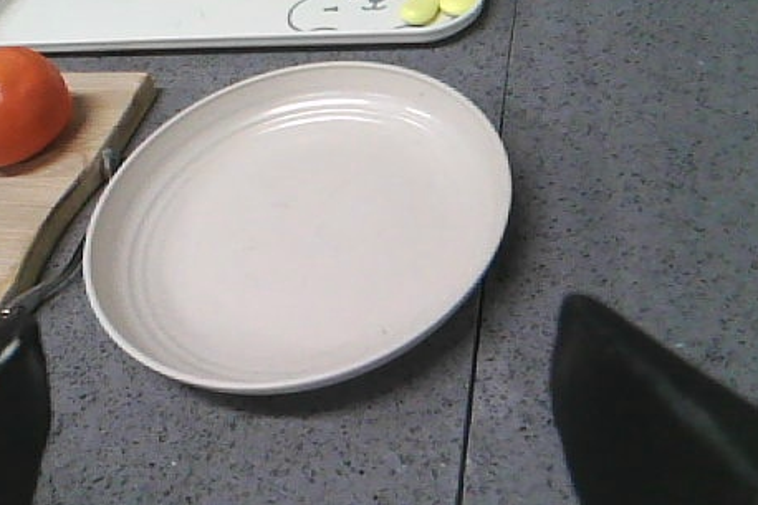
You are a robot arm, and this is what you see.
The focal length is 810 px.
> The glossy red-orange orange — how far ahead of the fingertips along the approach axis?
about 0.326 meters
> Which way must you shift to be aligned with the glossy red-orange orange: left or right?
left
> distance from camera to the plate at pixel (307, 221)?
about 0.389 meters
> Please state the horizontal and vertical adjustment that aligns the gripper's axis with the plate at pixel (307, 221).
right: 0.005 meters and down: 0.100 meters
